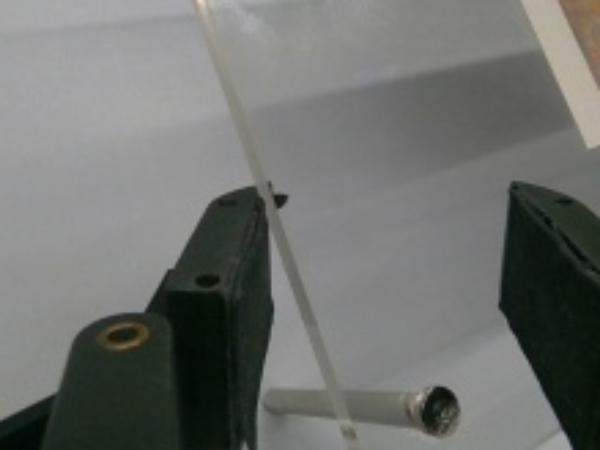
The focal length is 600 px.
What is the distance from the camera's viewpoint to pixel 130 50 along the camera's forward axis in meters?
0.23

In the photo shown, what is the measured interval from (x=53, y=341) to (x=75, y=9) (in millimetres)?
145

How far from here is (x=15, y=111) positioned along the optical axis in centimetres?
19.8

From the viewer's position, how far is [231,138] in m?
0.21

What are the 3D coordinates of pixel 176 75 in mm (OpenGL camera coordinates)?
(-46, 57, -225)

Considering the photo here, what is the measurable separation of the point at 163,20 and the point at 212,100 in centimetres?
5.0

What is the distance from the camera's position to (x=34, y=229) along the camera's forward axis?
17.2 centimetres

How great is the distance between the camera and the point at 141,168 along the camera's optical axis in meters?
0.19

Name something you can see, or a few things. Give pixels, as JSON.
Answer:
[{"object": "small metal standoff pin", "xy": [363, 407]}]

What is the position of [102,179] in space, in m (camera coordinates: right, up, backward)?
(-0.061, 0.014, -0.188)

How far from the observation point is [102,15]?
0.24 meters

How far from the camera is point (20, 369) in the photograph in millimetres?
147

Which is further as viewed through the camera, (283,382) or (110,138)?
(110,138)

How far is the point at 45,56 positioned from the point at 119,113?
3.9 cm

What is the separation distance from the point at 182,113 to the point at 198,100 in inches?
0.40

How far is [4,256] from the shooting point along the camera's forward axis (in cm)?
16.5
